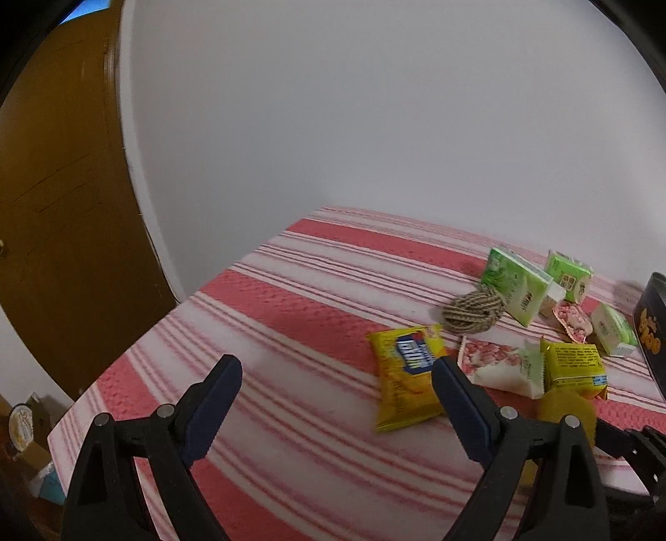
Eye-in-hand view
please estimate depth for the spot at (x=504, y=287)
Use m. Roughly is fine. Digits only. 0.21
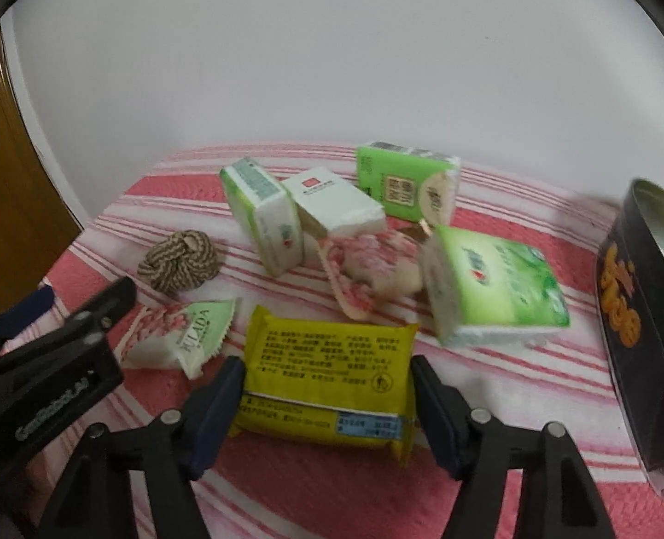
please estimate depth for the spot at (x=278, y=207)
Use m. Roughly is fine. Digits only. 0.14
